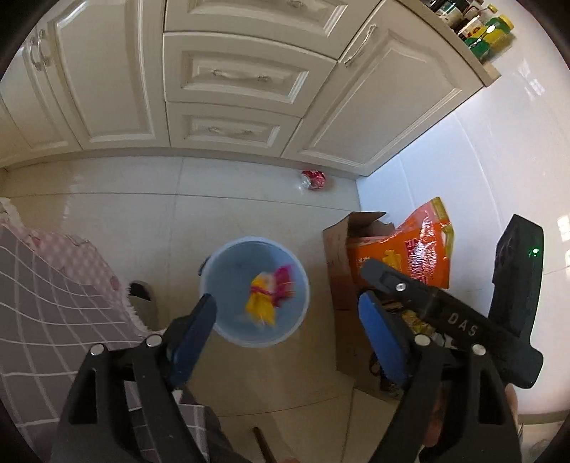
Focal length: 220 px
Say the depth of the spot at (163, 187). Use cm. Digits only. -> 69.7
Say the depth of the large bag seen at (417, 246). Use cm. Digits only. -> 57.2
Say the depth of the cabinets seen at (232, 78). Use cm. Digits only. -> 42.7
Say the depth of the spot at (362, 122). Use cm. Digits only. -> 59.6
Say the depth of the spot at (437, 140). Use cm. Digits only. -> 55.0
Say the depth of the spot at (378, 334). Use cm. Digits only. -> 9.3
